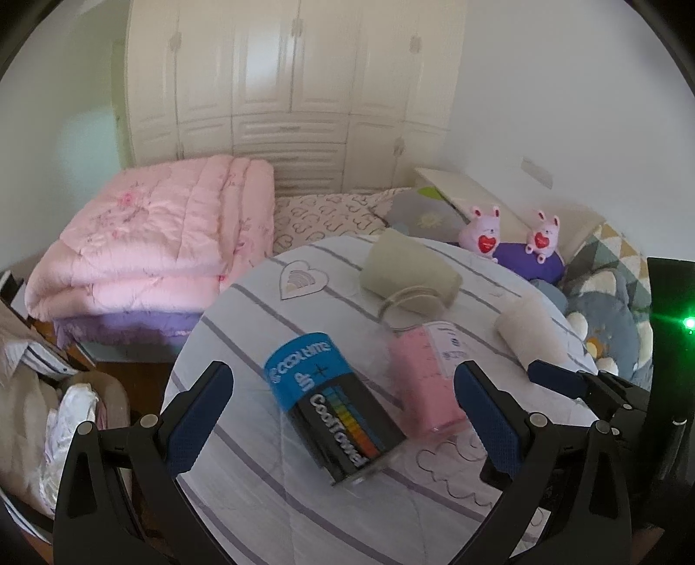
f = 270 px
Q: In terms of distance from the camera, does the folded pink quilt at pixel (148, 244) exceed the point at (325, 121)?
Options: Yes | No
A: No
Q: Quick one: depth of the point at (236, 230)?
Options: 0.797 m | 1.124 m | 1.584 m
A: 0.797 m
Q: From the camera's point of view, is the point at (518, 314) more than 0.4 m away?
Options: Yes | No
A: No
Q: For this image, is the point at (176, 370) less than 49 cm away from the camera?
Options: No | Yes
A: Yes
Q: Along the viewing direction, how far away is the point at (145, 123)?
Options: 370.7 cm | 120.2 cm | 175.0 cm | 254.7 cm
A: 120.2 cm
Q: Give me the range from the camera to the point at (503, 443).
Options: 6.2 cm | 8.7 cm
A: 6.2 cm
